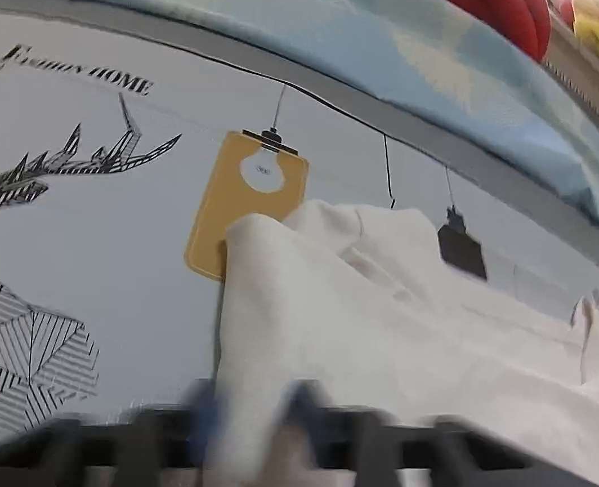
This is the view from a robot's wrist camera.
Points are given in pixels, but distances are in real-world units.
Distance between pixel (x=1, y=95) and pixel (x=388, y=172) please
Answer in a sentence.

Measured point to point, pixel (x=1, y=95) and pixel (x=388, y=172) are 287 mm apart.

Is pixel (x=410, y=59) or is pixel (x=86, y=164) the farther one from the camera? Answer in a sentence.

Depth comparison of pixel (x=410, y=59) and pixel (x=86, y=164): the farther is pixel (x=410, y=59).

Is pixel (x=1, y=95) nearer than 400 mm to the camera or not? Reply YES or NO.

YES

